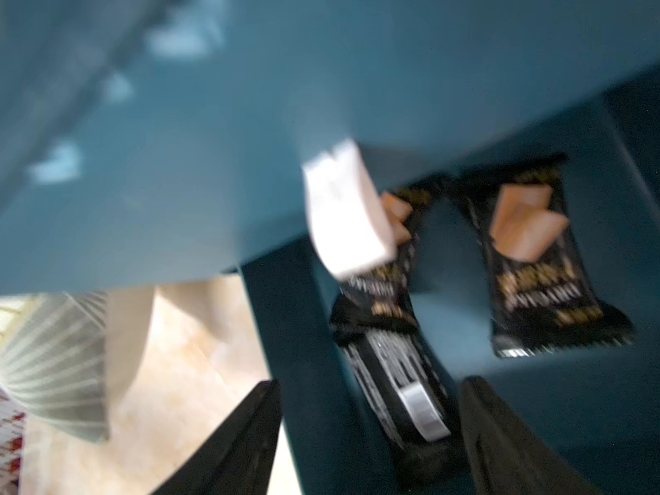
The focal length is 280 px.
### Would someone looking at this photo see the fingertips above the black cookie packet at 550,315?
No.

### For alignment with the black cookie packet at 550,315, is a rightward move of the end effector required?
Yes.

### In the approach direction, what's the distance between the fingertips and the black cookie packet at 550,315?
Approximately 33 mm.

